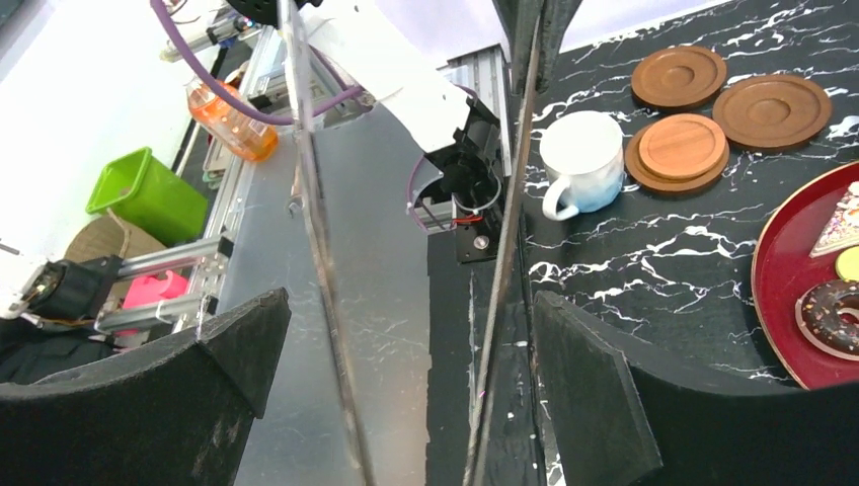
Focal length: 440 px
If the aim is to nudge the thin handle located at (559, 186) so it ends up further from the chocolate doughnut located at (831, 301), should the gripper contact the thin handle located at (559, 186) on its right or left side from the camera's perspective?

right

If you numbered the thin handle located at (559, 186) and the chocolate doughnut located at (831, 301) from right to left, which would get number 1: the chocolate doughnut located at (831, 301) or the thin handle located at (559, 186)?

the chocolate doughnut

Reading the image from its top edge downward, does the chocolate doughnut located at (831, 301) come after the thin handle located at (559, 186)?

yes

